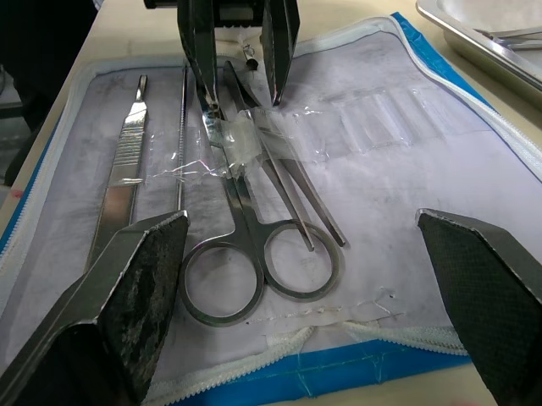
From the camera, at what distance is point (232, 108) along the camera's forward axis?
140 millimetres

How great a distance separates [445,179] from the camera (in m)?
0.11

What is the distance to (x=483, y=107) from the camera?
5.46 inches

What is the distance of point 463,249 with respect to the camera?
7.6 cm

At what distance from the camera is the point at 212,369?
78 millimetres

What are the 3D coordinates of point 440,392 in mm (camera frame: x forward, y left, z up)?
(75, -39, -45)

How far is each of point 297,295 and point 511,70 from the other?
14.7cm

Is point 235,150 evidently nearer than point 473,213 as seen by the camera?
No

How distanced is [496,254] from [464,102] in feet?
0.33

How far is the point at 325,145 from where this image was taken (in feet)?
0.42

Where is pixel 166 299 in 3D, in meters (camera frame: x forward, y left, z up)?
(0.081, 0.026, -0.025)

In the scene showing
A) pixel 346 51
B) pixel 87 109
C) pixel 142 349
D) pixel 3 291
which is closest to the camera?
pixel 142 349

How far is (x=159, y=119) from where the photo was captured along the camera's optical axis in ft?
0.46

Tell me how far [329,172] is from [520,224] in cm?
6.1

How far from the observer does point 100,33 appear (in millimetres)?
212

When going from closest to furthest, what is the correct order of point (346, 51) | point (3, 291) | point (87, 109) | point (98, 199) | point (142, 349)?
point (142, 349), point (3, 291), point (98, 199), point (87, 109), point (346, 51)

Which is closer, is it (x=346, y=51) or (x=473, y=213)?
(x=473, y=213)

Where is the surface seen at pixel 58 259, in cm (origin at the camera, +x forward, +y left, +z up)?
(9.6, 6.3, -1.8)

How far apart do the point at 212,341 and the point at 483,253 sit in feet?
0.21

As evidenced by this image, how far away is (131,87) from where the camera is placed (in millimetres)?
155

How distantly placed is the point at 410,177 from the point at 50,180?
0.12 metres

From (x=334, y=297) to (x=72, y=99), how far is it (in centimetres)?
13.5
